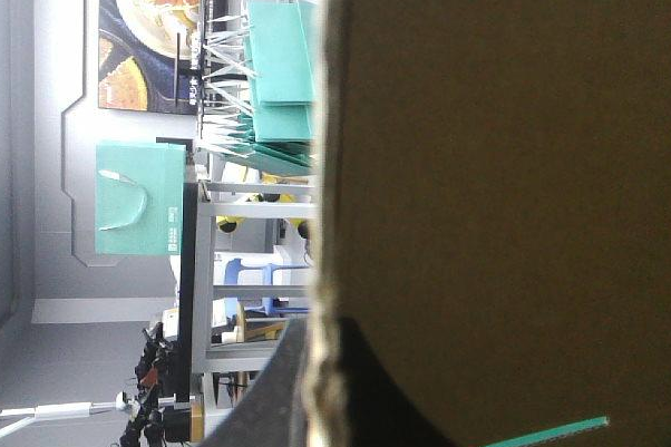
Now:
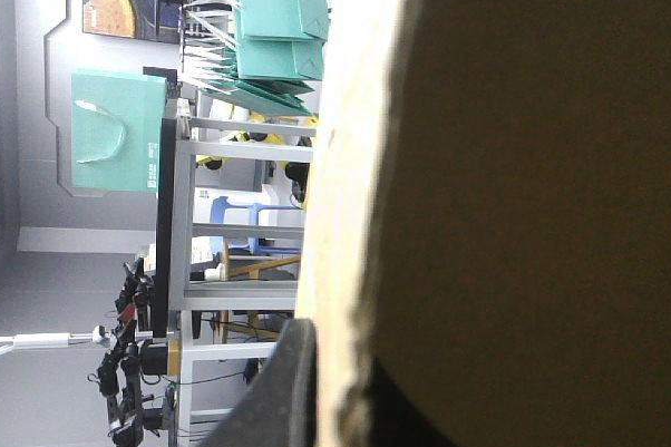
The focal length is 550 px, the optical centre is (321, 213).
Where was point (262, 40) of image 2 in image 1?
[277, 105]
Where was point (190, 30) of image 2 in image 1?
[207, 100]
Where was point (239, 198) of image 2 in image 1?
[251, 260]
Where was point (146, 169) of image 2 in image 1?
[166, 233]
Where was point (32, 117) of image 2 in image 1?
[49, 191]
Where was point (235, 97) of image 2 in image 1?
[252, 160]
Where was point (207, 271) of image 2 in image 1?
[224, 334]
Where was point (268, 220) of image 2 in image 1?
[281, 280]
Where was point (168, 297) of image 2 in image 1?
[191, 359]
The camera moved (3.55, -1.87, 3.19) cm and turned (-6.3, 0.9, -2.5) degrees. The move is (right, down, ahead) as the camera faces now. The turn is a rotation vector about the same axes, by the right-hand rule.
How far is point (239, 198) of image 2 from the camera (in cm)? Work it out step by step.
In image 1: (251, 260)
Lens distortion: small
With the camera's turn undone = (251, 260) rotated by (6.3, -0.9, 2.5) degrees = (242, 196)
Disparity in x = 242 − 239 = 3 px, too small to triangulate
Depth ≈ 587.2 cm
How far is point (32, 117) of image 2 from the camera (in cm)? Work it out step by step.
In image 1: (49, 191)
Lens distortion: small
With the camera's turn undone = (49, 191) rotated by (6.3, -0.9, 2.5) degrees = (37, 117)
Disparity in x = 37 − 32 = 5 px, too small to triangulate
Depth ≈ 653.3 cm
